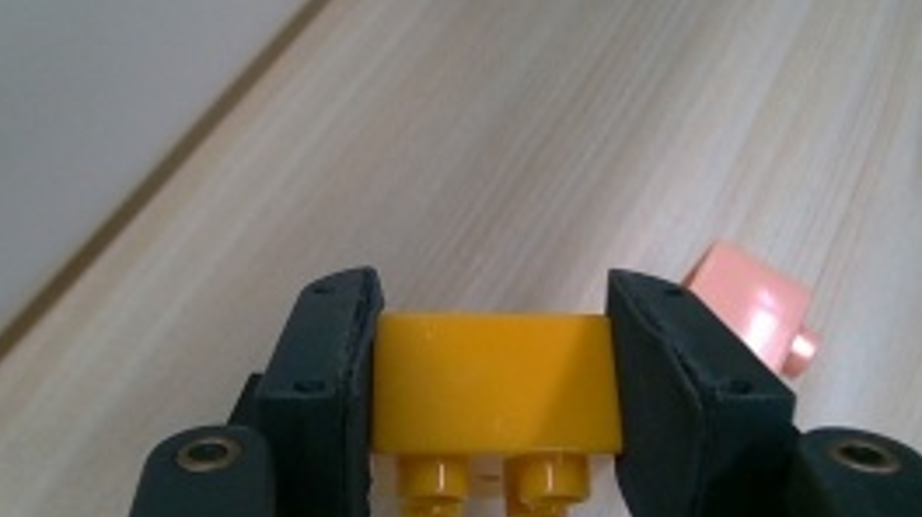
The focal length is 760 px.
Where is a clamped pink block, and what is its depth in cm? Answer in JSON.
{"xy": [752, 295], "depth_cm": 13.0}
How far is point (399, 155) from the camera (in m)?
0.174
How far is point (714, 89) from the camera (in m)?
0.192
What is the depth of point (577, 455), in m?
0.097
